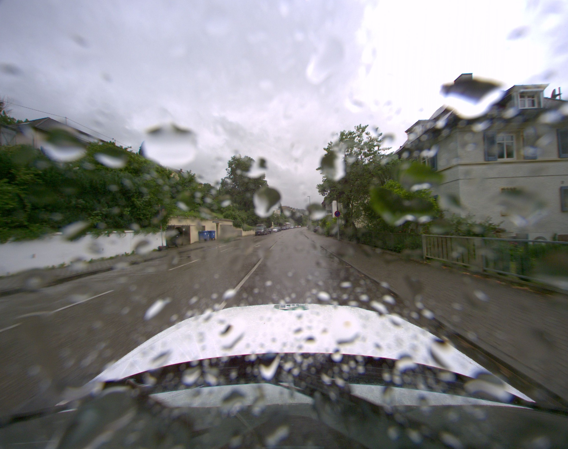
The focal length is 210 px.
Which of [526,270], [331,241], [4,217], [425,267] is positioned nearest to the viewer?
[526,270]

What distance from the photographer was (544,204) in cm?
1080

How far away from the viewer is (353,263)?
27.3 feet

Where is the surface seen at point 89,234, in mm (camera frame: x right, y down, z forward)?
(-10470, 580, 11191)

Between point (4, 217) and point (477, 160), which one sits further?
point (477, 160)

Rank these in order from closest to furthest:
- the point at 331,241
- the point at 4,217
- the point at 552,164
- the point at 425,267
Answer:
the point at 425,267 → the point at 4,217 → the point at 552,164 → the point at 331,241

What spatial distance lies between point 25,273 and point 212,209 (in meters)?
51.6

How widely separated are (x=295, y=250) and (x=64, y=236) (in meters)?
11.6

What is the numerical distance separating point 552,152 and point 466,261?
35.2 feet

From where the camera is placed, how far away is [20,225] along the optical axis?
858cm

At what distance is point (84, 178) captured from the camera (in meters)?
11.3

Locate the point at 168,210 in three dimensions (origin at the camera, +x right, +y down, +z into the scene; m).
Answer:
(-9.97, -1.05, 17.74)

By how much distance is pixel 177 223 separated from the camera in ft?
78.4

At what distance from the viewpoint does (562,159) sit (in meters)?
10.8

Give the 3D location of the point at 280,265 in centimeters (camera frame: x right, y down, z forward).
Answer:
(-28, 162, 826)

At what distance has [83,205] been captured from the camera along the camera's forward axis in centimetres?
1111

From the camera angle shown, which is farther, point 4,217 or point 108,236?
point 108,236

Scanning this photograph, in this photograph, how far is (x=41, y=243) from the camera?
29.9 ft

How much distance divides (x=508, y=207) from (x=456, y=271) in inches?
326

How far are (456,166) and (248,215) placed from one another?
156ft

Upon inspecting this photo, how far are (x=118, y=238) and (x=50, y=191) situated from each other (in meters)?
4.08

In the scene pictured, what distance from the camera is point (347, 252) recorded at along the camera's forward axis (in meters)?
11.5

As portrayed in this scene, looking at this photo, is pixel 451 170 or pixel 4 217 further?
pixel 451 170
